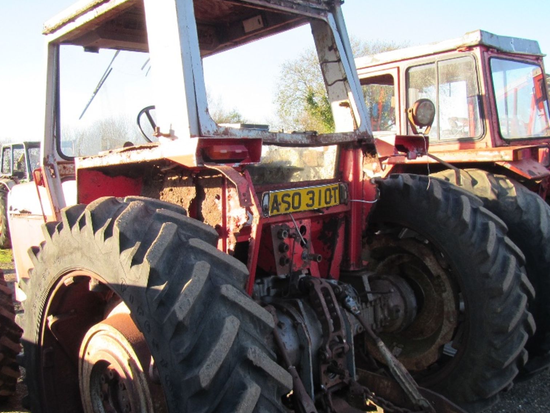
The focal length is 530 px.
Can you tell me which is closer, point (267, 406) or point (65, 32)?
point (267, 406)

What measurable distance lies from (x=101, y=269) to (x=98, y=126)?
1.66 metres

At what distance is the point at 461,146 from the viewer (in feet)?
17.2

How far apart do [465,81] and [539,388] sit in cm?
288

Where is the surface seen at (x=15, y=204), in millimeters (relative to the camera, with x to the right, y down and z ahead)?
(-2049, -15, 4223)

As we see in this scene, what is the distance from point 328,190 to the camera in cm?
288

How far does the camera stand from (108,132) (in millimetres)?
3412

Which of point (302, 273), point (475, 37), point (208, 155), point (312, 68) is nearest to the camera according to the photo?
point (208, 155)

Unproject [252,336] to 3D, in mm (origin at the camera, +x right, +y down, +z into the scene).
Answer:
(-78, 453, 1848)

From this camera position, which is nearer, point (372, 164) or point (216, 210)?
point (216, 210)

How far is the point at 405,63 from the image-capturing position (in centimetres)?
556

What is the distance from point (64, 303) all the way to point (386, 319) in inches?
69.1

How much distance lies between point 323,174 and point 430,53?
296cm

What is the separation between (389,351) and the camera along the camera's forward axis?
277cm

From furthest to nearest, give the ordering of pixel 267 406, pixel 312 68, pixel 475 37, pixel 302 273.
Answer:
1. pixel 312 68
2. pixel 475 37
3. pixel 302 273
4. pixel 267 406

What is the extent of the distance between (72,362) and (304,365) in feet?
3.87

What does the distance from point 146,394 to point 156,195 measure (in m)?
1.19

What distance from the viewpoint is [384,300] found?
307 cm

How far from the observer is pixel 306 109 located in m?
9.16

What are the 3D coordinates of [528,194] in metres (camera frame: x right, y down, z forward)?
(1.86, -0.09, 3.87)

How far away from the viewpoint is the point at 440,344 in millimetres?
3074

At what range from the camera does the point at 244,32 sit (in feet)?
11.3

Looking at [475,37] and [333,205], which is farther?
[475,37]
